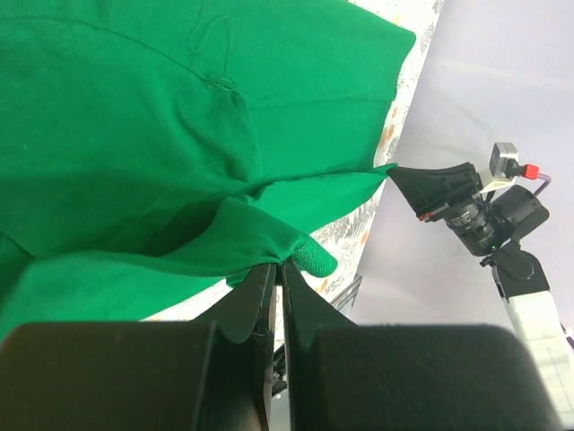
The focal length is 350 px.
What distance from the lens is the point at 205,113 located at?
239 mm

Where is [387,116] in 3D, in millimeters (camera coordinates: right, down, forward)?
(184, -175, 599)

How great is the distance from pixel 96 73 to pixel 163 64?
0.041 metres

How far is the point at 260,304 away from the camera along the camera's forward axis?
0.090 meters

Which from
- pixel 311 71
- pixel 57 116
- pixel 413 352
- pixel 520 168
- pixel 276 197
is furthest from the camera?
pixel 520 168

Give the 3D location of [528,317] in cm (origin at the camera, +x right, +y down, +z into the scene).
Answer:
(36.3, 14.4, 50.7)

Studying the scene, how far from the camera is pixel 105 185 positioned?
203 mm

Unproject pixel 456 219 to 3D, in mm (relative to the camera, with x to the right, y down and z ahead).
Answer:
(272, 1, 537)

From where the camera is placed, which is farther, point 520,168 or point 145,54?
point 520,168

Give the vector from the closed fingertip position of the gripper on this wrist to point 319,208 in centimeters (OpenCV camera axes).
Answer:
(5.6, -3.2, 33.5)

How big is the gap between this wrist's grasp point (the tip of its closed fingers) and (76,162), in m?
0.120

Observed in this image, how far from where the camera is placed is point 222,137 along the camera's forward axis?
250 mm

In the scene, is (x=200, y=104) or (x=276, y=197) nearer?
(x=200, y=104)

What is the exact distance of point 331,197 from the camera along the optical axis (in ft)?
1.626

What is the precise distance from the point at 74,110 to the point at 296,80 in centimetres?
20.7

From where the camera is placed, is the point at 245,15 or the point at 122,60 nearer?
the point at 122,60

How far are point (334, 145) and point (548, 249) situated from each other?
0.498 metres

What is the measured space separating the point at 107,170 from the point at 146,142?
0.096 ft

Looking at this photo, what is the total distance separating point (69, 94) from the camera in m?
0.168

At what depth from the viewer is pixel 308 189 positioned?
0.430 metres

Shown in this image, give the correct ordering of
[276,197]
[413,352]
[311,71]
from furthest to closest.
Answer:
1. [276,197]
2. [311,71]
3. [413,352]

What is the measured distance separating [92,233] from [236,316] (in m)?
0.163

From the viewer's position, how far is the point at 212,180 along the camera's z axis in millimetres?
280

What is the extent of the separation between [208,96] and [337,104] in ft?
0.741

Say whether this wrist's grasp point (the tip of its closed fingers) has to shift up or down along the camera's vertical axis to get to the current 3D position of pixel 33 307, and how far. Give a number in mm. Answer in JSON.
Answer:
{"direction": "down", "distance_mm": 31}

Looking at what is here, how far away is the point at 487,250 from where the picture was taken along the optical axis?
21.64 inches

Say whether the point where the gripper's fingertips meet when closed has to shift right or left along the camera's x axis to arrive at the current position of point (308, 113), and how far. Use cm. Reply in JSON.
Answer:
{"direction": "right", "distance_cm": 3.2}
